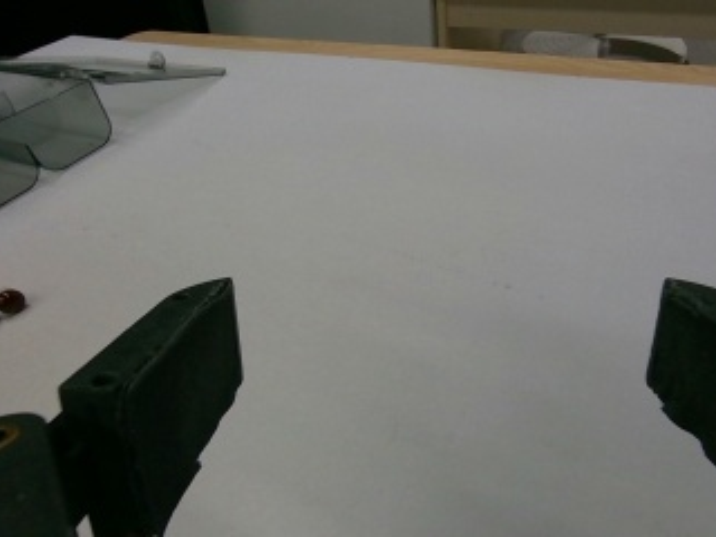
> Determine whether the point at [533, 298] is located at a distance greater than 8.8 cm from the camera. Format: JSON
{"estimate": true}
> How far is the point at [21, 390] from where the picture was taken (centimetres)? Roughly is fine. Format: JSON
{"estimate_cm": 21}
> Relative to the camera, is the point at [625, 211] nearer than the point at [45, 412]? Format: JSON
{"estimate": false}
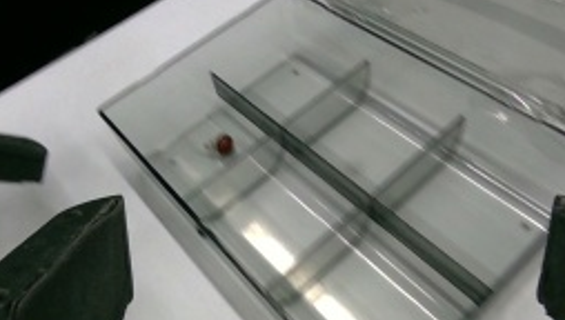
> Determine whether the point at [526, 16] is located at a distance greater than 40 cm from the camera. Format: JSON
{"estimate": false}
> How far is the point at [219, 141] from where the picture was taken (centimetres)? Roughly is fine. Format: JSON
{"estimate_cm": 25}
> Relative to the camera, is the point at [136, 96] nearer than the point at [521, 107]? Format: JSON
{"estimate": false}
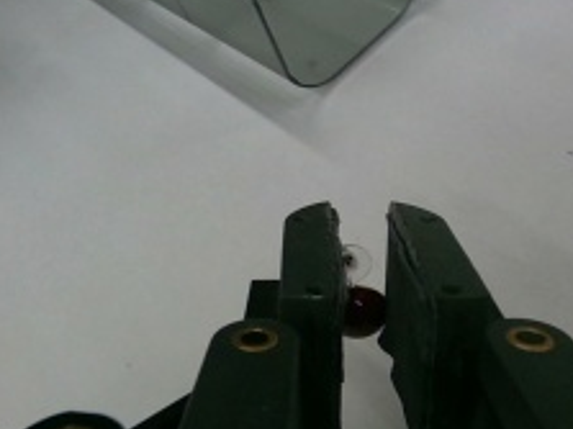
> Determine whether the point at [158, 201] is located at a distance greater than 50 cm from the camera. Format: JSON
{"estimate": false}
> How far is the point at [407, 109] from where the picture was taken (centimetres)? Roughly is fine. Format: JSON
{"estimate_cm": 17}
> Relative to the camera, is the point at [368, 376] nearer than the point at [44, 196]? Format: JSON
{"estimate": true}
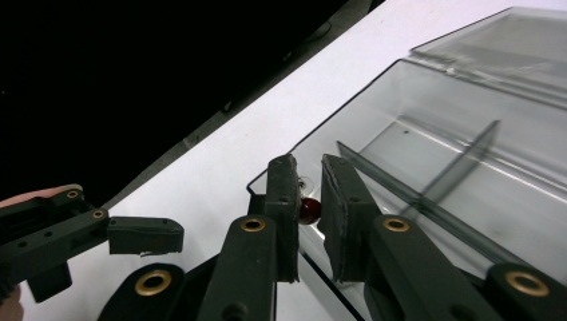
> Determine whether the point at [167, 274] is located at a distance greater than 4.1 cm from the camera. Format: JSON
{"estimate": true}
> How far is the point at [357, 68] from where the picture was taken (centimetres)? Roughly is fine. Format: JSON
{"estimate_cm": 26}
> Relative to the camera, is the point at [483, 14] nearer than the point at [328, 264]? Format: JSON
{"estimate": false}
